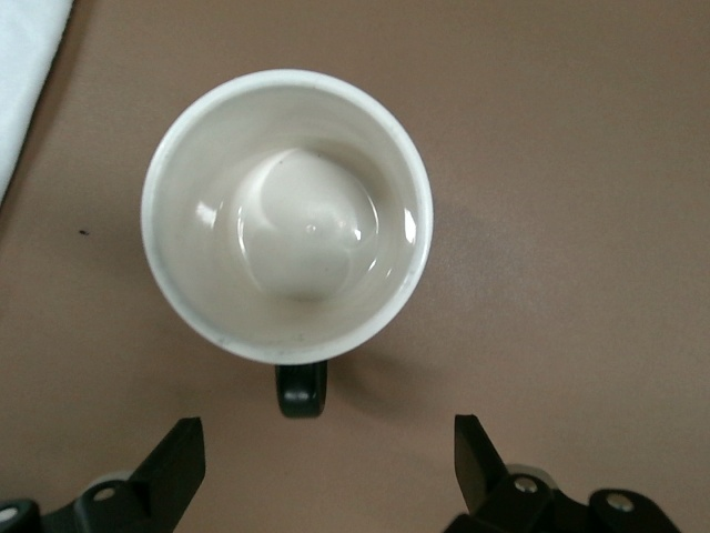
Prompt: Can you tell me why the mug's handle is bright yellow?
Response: The mug's handle isn't yellow; it looks black or very dark.

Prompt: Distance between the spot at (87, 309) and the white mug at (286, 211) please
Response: 11.5 centimetres

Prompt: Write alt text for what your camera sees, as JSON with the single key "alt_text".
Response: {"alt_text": "Top-down view of an empty mug with a white interior and a dark handle on a brown surface, with two black gripper fingers at the bottom edge."}

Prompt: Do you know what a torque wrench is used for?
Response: A torque wrench is used to tighten bolts or nuts to a specific torque.

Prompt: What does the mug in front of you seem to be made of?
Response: Glazed ceramic

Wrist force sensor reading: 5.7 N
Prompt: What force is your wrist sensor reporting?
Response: 5.7 N

